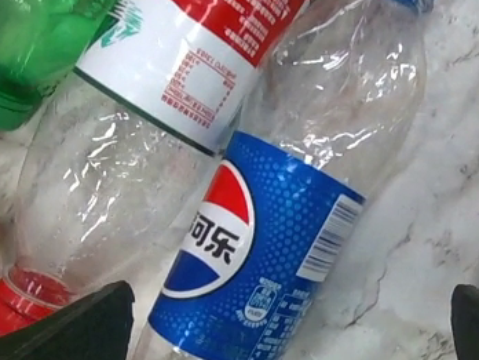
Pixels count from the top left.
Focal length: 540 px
> In a selfie-style mirrored version of this photo, is the green cap at pixel <0, 105> on the left side?
No.
> If the bottle at pixel <328, 112> is dragged toward the green cap at pixel <0, 105>, which side of the bottle at pixel <328, 112> leads, left or right?
Left.
> To keep the bottle at pixel <328, 112> in view, which half of the photo should you cover, the left or right?
Left.
